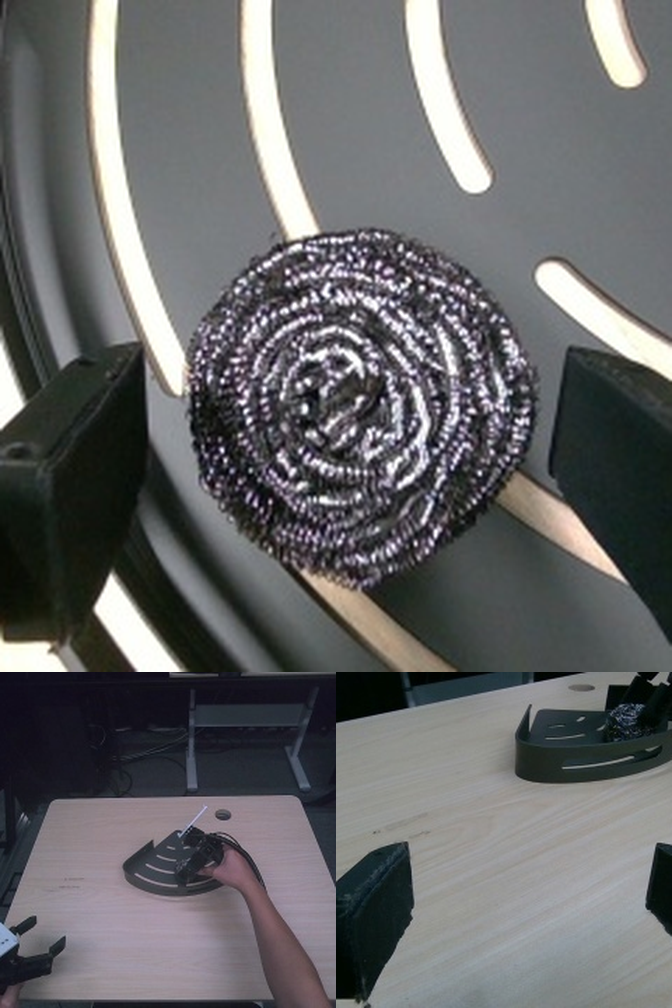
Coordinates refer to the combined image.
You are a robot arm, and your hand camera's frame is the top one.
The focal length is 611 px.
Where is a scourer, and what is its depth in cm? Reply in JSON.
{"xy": [365, 402], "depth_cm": 9.6}
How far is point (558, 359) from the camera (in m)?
0.13
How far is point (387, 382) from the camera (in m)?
0.10
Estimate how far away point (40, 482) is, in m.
0.07
